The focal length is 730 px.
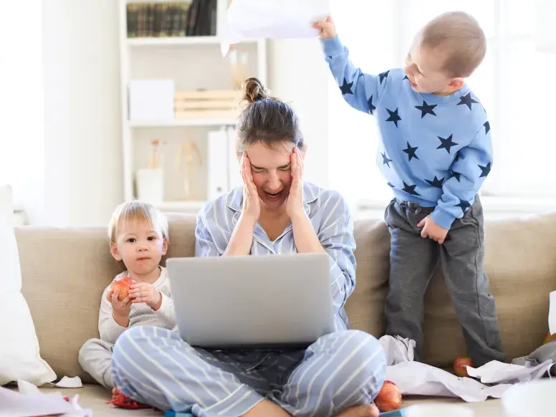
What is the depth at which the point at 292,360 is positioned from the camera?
1630 millimetres

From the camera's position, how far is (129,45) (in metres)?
3.81

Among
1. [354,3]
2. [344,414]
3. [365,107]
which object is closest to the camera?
[344,414]

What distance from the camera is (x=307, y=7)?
1828 mm

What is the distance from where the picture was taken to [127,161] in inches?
149

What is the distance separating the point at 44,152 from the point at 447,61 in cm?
241

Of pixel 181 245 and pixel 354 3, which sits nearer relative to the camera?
pixel 181 245

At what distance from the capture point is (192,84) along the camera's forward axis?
13.0 feet

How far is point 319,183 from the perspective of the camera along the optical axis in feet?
11.9

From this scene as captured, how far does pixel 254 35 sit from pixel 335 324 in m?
0.73

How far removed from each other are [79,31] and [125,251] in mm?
2331

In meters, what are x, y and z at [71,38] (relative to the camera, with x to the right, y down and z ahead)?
(-1.06, -0.87, 3.72)

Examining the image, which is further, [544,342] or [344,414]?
[544,342]

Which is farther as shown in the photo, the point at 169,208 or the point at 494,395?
the point at 169,208

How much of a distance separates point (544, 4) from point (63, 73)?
2334 mm

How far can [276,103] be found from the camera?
1794 mm

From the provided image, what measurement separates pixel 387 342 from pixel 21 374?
86 cm

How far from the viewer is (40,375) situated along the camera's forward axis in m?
1.64

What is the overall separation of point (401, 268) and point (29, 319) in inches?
35.9

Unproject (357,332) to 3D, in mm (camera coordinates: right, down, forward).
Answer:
(162, 250, 1482)

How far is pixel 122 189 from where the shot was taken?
12.8ft

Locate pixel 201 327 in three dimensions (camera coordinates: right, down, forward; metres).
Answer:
(-0.15, 0.23, 1.43)

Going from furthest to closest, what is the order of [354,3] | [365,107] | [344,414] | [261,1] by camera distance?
1. [354,3]
2. [365,107]
3. [261,1]
4. [344,414]
